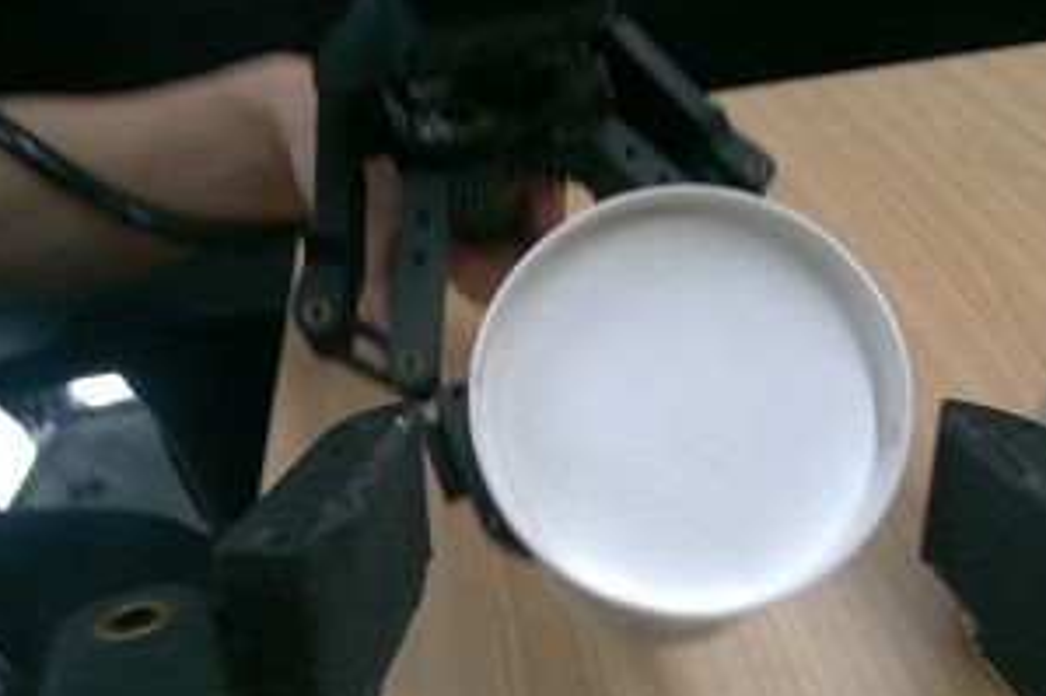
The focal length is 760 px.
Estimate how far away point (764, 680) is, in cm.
22.4
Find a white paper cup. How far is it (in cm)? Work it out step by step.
Pixel: (690, 379)
Edges: (506, 513), (878, 290)
Apparent size = sqrt((878 - 506)^2 + (513 - 290)^2) = 434 px
Real size ≈ 5.7 cm
Depth = focal length * real size / apparent size = 760 * 5.7 / 434 = 10.0 cm
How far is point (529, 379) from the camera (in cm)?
10.4
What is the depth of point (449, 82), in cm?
17.6
